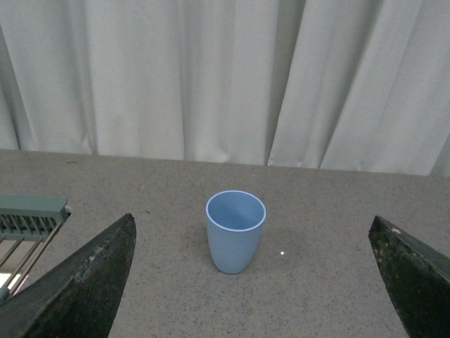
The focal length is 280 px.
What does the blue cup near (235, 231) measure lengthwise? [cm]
I'd say 11.8 cm.
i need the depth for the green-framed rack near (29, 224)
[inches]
Roughly 18.7 in.
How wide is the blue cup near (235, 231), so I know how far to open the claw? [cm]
That'd be about 7.0 cm.
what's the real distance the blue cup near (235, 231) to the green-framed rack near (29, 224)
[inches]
About 14.8 in.
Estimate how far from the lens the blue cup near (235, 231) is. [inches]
Looks like 13.2 in.
